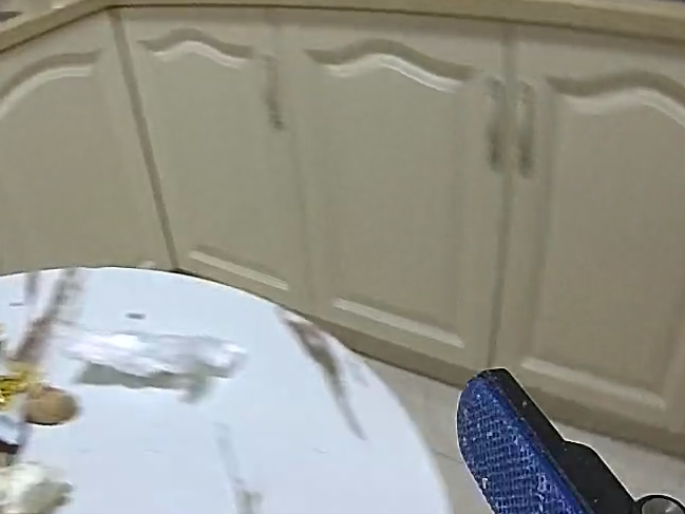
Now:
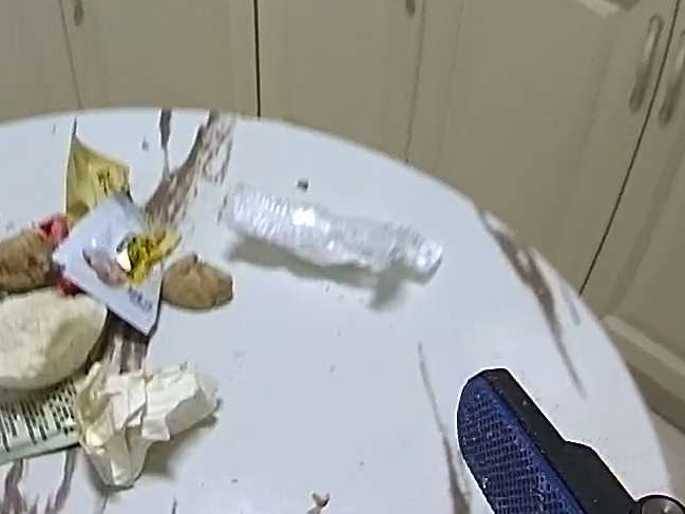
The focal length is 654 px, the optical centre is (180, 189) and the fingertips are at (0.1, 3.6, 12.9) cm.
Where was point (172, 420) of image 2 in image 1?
[27, 499]
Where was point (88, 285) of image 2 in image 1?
out of view
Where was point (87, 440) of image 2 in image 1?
out of view
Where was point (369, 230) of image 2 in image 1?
[178, 344]
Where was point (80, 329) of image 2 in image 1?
out of view
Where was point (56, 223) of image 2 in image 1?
out of view
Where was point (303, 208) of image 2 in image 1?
[126, 335]
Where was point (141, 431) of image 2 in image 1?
[6, 508]
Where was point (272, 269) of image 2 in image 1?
[109, 385]
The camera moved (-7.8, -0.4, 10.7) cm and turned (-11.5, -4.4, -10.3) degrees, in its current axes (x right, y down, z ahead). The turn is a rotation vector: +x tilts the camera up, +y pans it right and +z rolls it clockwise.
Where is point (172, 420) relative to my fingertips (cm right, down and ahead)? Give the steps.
Match in image 1: (27, 499)
Lens distortion: too large to triangulate
Depth by eye ≈ 24.9 cm
Right of the camera ≈ -0.3 cm
Down from the camera ≈ 9.2 cm
Offset = (right, down, depth) − fingertips = (-0.3, 9.2, 24.9) − (0.1, 3.6, 12.9) = (-0.4, 5.6, 12.0) cm
Between the fingers? no
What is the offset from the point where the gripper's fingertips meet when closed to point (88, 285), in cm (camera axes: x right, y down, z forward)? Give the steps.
Match in image 1: out of view, so can't triangulate
Depth by eye ≈ 30.8 cm
Right of the camera = (x − centre x) × depth ÷ focal length = (88 − 180) × 30.8 ÷ 654 = -4.3 cm
Down from the camera = (y − centre y) × depth ÷ focal length = (285 − 189) × 30.8 ÷ 654 = 4.5 cm
Offset = (right, down, depth) − fingertips = (-4.3, 4.5, 30.8) − (0.1, 3.6, 12.9) = (-4.4, 0.9, 17.9) cm
Between the fingers? no
